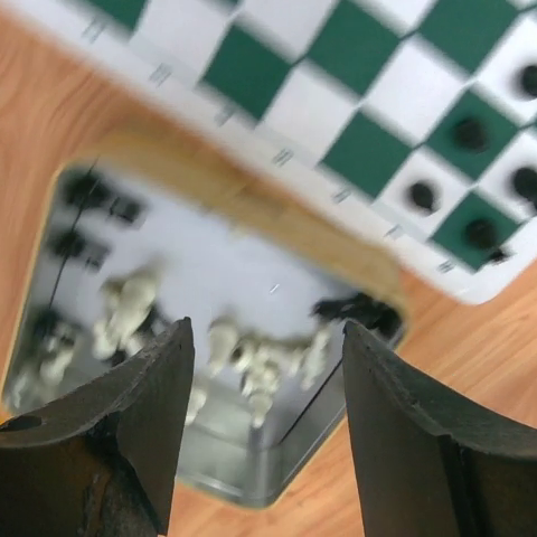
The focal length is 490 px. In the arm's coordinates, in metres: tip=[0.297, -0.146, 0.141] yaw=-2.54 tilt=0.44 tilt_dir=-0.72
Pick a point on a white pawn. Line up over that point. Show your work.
White pawn: at (223, 330)
Going straight down, the gripper lands at: (290, 229)
Error right in the image ≈ -0.042 m
Error up in the image ≈ -0.084 m
Image right, in the arm's axes = (cos(yaw), sin(yaw)) = (cos(-2.54), sin(-2.54)) = (-0.824, -0.566)
Image up, in the arm's axes = (-sin(yaw), cos(yaw)) = (0.566, -0.824)
Move = error right × image right + error up × image up = -0.042 × (-0.824, -0.566) + (-0.084) × (0.566, -0.824) = (-0.013, 0.093) m
Goal = tip + move = (0.297, -0.146) + (-0.013, 0.093) = (0.284, -0.053) m
Distance to move = √((-0.013)² + 0.093²) = 0.094 m
Already lined up (within 0.02 m)? 0.094 ≥ 0.02, so no
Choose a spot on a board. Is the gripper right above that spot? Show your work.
Board: at (331, 88)
Going straight down, the gripper lands at: (290, 229)
Error right in the image ≈ 0.016 m
Error up in the image ≈ 0.058 m
Image right, in the arm's axes = (cos(yaw), sin(yaw)) = (cos(-2.54), sin(-2.54)) = (-0.824, -0.566)
Image up, in the arm's axes = (-sin(yaw), cos(yaw)) = (0.566, -0.824)
Move = error right × image right + error up × image up = 0.016 × (-0.824, -0.566) + 0.058 × (0.566, -0.824) = (0.020, -0.057) m
Goal = tip + move = (0.297, -0.146) + (0.020, -0.057) = (0.317, -0.203) m
Distance to move = √(0.020² + (-0.057)²) = 0.060 m
Lined up (within 0.02 m)? 0.060 ≥ 0.02, so no
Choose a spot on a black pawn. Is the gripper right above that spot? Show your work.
Black pawn: at (531, 187)
Going straight down, the gripper lands at: (290, 229)
Error right in the image ≈ 0.119 m
Error up in the image ≈ 0.014 m
Image right, in the arm's axes = (cos(yaw), sin(yaw)) = (cos(-2.54), sin(-2.54)) = (-0.824, -0.566)
Image up, in the arm's axes = (-sin(yaw), cos(yaw)) = (0.566, -0.824)
Move = error right × image right + error up × image up = 0.119 × (-0.824, -0.566) + 0.014 × (0.566, -0.824) = (-0.090, -0.079) m
Goal = tip + move = (0.297, -0.146) + (-0.090, -0.079) = (0.207, -0.225) m
Distance to move = √((-0.090)² + (-0.079)²) = 0.120 m
Lined up (within 0.02 m)? 0.120 ≥ 0.02, so no
